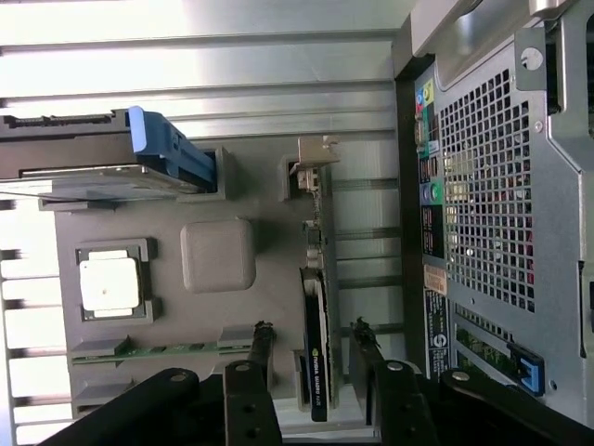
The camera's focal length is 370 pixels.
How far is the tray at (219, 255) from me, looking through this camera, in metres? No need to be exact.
0.15 m
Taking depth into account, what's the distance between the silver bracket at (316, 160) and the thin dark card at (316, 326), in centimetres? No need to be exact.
10 cm
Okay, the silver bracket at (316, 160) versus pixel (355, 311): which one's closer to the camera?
the silver bracket at (316, 160)
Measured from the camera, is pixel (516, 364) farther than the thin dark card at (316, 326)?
no
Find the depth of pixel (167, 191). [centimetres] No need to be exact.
23 cm
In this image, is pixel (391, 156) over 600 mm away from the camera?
no
